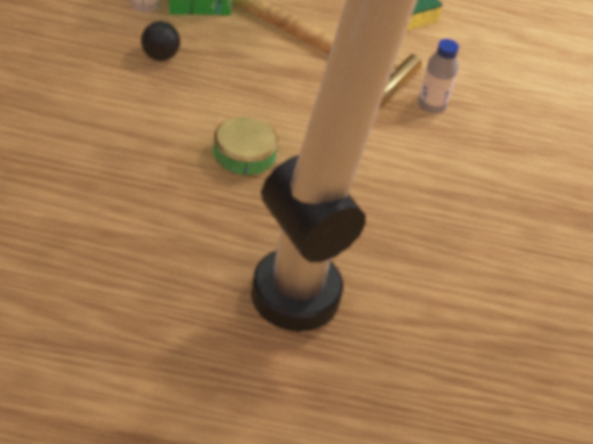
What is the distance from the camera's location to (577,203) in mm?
1425

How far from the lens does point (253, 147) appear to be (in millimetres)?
1370

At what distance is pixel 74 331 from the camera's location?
1184mm

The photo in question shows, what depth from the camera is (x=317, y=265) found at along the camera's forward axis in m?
1.168

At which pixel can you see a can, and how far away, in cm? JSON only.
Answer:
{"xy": [245, 146], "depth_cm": 137.0}

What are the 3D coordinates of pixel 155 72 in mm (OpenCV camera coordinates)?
(-200, -213, 1500)

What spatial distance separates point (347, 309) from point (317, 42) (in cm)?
48.9

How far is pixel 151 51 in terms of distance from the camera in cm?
148.6

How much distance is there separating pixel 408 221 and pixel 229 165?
24.5 cm

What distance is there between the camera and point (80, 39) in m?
1.529

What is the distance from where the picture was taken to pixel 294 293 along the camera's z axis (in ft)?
3.936

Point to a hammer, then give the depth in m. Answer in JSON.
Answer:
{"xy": [320, 37], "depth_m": 1.565}

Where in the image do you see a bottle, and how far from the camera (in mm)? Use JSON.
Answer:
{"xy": [440, 77], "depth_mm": 1466}

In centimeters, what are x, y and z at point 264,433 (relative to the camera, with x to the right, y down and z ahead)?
(-3.4, 22.7, 112.5)

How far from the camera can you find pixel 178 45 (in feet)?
4.906
